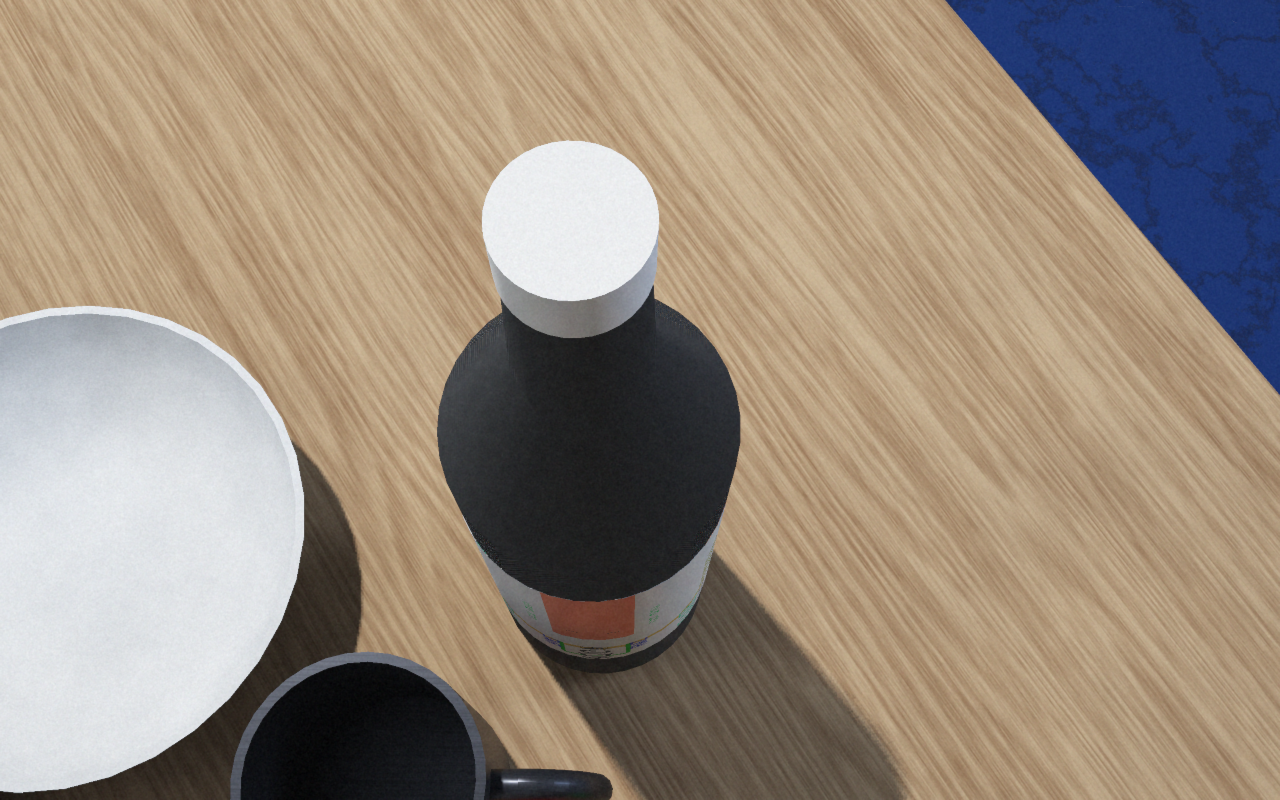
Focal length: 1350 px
What distance is the spot at (35, 482) from the camera at (cm)? 52 cm
Tell me the distance from the viewpoint to the bottle at (588, 417). Give it in cm. 28 cm
Can you tell if the spot at (134, 720) is more than 100 cm away from the camera? Yes or no? No
